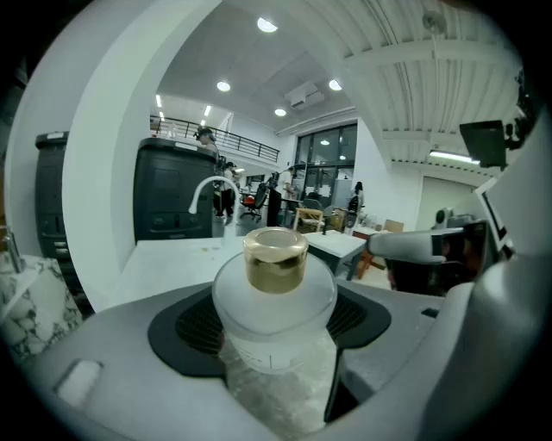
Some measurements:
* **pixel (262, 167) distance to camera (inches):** 271.2
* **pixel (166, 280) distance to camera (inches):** 12.9
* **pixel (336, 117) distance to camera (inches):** 179.3
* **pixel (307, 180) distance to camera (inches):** 251.8
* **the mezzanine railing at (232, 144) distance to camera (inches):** 220.2
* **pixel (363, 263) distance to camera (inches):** 72.4
